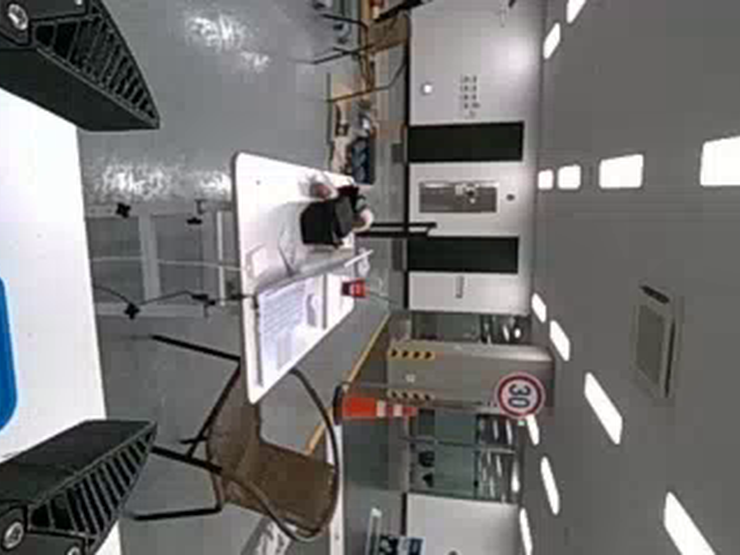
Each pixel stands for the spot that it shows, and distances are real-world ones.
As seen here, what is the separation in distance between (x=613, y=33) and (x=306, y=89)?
348.8 centimetres

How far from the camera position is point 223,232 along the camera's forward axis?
2.517 meters

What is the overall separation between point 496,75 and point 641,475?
6706 millimetres

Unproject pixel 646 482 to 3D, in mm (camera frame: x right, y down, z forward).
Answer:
(2242, 1669, 4176)

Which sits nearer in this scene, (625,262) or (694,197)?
(694,197)

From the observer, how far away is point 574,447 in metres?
6.496

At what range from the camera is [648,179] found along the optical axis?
430.3 centimetres

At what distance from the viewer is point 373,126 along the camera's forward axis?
6087mm

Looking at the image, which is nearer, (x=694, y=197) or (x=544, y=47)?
(x=694, y=197)

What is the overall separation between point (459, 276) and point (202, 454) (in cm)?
808.0

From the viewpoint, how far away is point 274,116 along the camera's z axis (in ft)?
10.742

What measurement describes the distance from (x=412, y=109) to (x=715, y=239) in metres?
6.591

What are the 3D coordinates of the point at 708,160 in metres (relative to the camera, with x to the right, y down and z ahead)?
(2.084, -0.723, 3.176)

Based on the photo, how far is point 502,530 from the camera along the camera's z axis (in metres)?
9.922

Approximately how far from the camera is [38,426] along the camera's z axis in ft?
1.642

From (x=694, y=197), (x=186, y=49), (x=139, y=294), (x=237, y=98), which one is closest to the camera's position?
(x=139, y=294)

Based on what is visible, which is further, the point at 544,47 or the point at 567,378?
the point at 544,47

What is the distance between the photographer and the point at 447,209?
31.428 feet

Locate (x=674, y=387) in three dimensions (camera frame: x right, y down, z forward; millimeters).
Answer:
(2181, 791, 3702)

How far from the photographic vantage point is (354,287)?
210.5 centimetres

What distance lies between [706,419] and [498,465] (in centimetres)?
811.3

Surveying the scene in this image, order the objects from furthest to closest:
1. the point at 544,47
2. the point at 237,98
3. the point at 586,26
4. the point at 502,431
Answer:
the point at 502,431, the point at 544,47, the point at 586,26, the point at 237,98

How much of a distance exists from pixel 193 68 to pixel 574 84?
19.976 feet
